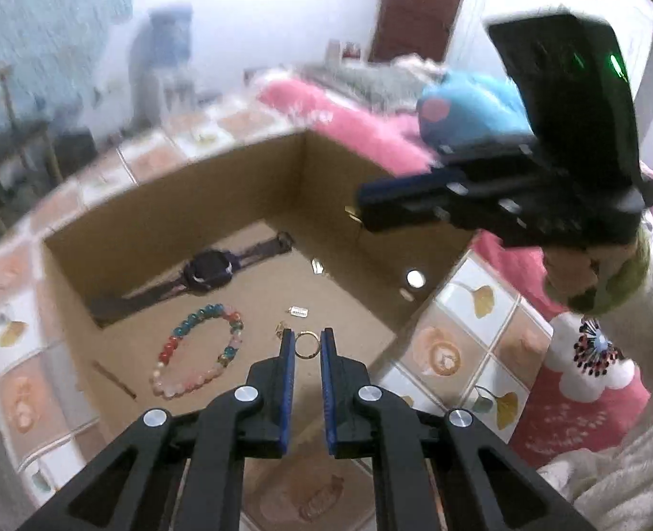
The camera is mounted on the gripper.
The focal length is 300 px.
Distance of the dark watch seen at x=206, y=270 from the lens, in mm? 273
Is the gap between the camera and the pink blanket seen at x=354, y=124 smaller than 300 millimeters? no
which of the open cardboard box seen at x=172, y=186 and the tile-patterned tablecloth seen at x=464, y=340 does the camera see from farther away tile-patterned tablecloth
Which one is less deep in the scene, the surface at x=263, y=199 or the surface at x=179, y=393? surface at x=179, y=393
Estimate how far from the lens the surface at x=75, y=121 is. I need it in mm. 1036
